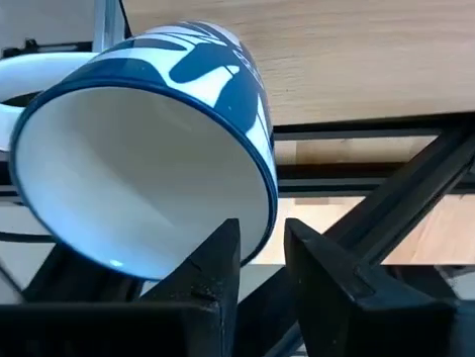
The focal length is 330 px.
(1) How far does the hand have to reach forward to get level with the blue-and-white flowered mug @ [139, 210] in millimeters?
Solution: Approx. 30 mm.
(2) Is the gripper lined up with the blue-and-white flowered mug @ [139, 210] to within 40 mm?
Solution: No.
